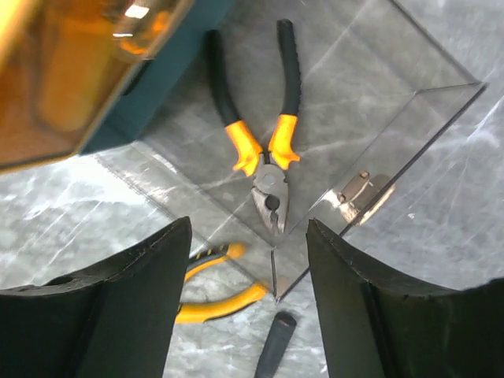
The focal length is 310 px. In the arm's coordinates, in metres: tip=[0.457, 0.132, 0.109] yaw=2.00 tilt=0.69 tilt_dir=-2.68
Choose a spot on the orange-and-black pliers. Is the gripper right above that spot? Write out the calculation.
Orange-and-black pliers: pixel (268, 164)
Where the gripper would land: (254, 194)
Offset right in the image ≈ 0.010 m
Offset up in the image ≈ 0.022 m
Image right, in the arm's axes = (cos(yaw), sin(yaw)) = (cos(2.00), sin(2.00)) = (-0.416, 0.909)
Image up, in the arm's axes = (-sin(yaw), cos(yaw)) = (-0.909, -0.416)
Move = offset right × image right + offset up × image up = 0.010 × (-0.416, 0.909) + 0.022 × (-0.909, -0.416) = (-0.024, 0.000) m
New position = tip + move = (0.457, 0.132) + (-0.024, 0.000) = (0.433, 0.132) m
Length of the move = √((-0.024)² + 0.000²) = 0.024 m
Lined up (within 0.02 m)? 0.024 ≥ 0.02, so no
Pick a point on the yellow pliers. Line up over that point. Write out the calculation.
Yellow pliers: pixel (191, 313)
Where the gripper would land: (254, 194)
Offset right in the image ≈ -0.052 m
Offset up in the image ≈ -0.098 m
Image right, in the arm's axes = (cos(yaw), sin(yaw)) = (cos(2.00), sin(2.00)) = (-0.416, 0.909)
Image up, in the arm's axes = (-sin(yaw), cos(yaw)) = (-0.909, -0.416)
Move = offset right × image right + offset up × image up = -0.052 × (-0.416, 0.909) + (-0.098) × (-0.909, -0.416) = (0.111, -0.006) m
New position = tip + move = (0.457, 0.132) + (0.111, -0.006) = (0.568, 0.126) m
Length of the move = √(0.111² + (-0.006)²) = 0.111 m
Lined up to begin with (within 0.02 m)? 0.111 ≥ 0.02, so no
